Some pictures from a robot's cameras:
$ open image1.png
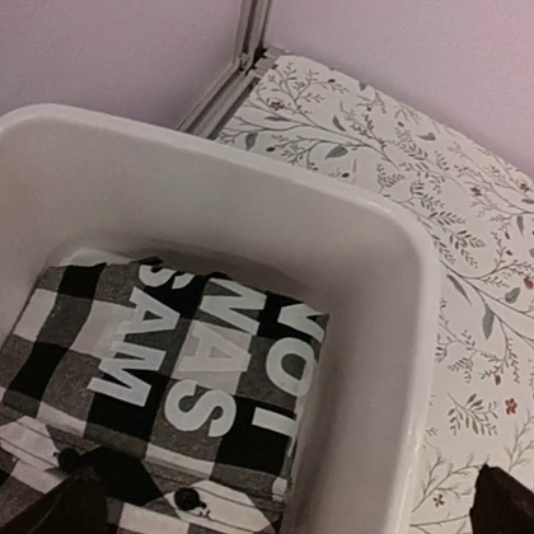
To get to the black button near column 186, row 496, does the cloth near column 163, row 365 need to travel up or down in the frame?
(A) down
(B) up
(A)
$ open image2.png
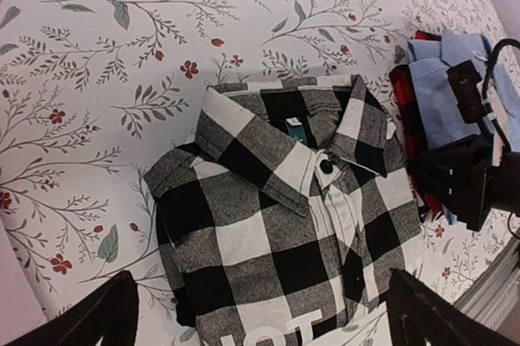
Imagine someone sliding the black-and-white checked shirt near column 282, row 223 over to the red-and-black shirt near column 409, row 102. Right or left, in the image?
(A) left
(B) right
(B)
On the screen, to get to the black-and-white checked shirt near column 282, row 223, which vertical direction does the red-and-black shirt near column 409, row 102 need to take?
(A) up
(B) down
(B)
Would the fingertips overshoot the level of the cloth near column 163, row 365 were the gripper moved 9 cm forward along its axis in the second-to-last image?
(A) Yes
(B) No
(B)
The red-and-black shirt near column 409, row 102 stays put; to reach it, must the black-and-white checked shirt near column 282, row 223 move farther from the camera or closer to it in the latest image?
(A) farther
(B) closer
(A)
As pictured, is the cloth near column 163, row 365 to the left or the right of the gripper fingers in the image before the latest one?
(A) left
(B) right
(A)
